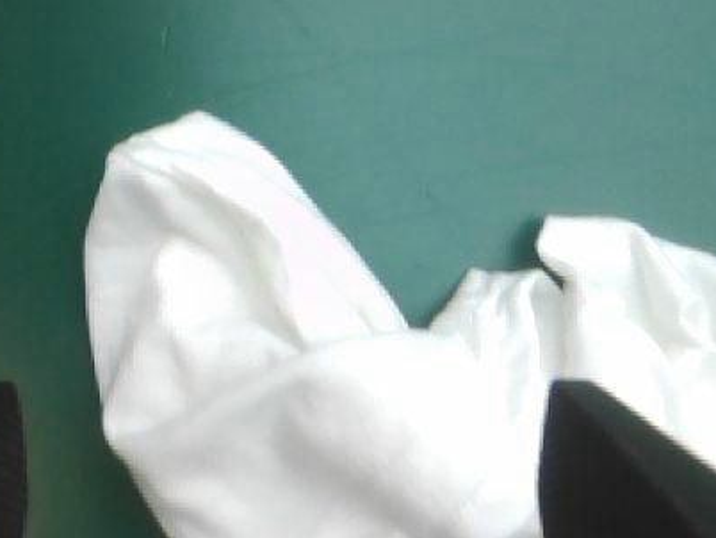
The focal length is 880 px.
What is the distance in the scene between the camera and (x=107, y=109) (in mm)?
271

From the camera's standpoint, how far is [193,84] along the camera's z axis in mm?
273

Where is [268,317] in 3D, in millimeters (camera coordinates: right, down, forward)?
(-26, 14, 250)

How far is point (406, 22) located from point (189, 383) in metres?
0.131

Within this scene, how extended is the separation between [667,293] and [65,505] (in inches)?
7.72

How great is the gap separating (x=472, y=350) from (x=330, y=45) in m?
0.104

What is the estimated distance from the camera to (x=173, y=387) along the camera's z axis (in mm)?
246

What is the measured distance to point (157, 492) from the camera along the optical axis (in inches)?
9.72

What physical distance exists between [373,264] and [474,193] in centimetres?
3.9

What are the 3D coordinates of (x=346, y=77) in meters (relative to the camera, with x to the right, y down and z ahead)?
(-0.004, -0.061, 0.277)

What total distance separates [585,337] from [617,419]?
6.47 inches

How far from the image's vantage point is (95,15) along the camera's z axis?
26.9cm

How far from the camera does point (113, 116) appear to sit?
0.892 ft

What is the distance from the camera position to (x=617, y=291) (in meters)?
0.271

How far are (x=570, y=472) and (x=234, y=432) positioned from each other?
0.472 feet

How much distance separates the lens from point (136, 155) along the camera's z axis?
25.2 cm

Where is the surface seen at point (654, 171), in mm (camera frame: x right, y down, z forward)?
(92, -31, 285)

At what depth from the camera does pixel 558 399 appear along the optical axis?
116mm
